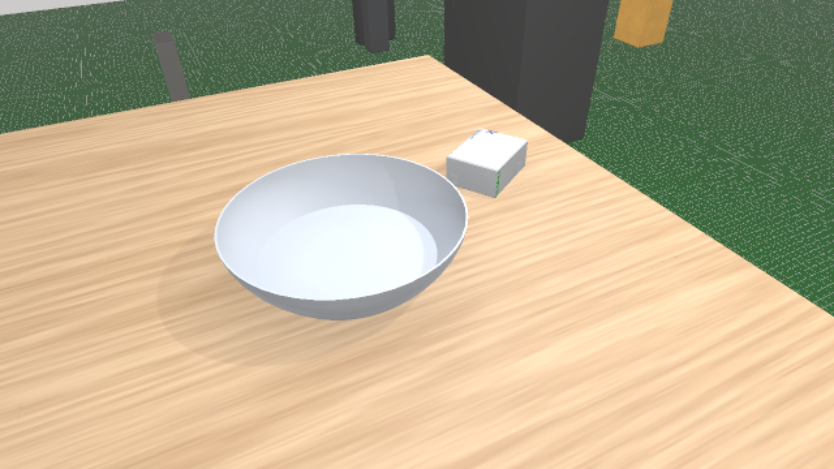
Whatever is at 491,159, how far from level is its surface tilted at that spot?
0°
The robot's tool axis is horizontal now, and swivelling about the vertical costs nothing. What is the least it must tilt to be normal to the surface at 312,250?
90°
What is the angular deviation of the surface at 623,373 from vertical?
90°
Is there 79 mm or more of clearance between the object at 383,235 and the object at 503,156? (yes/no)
no
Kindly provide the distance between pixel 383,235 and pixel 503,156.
104 mm
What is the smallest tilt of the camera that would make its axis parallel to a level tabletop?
37°
